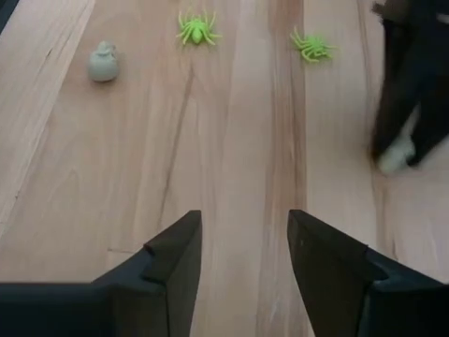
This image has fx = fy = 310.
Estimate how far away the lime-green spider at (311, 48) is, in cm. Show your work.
True span ≈ 2.8 cm
Edges: (293, 41), (331, 56)
Apparent span = √((331 − 293)² + (56 − 41)²) = 41 px
Distance from the camera = focal length × true span ÷ apparent span = 310 × 2.8 ÷ 41 = 21.2 cm
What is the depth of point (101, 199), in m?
0.150
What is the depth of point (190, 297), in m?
0.085
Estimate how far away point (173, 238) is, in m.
0.081
